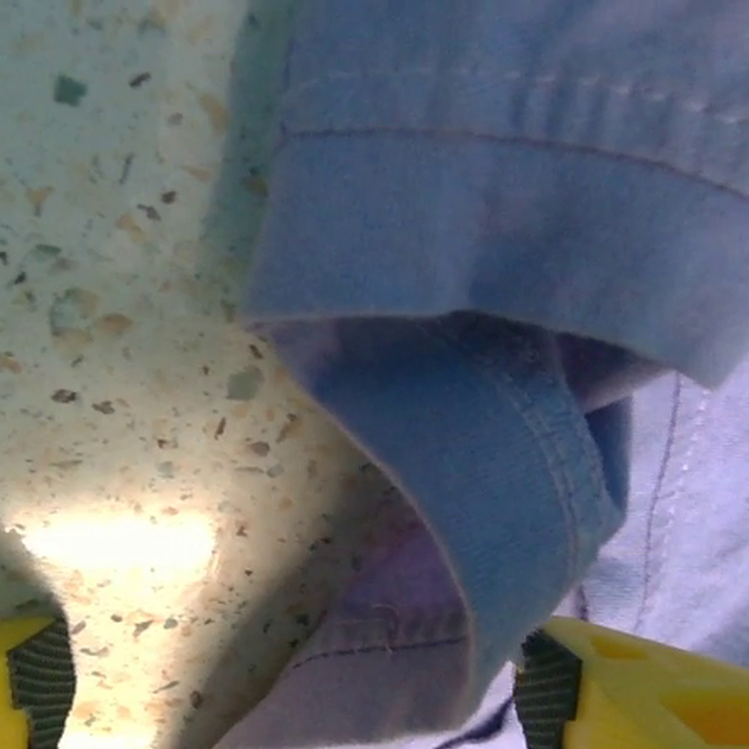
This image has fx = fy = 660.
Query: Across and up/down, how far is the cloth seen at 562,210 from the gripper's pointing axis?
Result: To center the cloth seen at 562,210 on the tool axis, the gripper moves 2.9 cm to the right and 5.9 cm up.
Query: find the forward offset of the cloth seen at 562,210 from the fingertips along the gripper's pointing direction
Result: Projected onto the approach axis, the distance from the fingertips to the cloth seen at 562,210 comes to 0.6 cm.
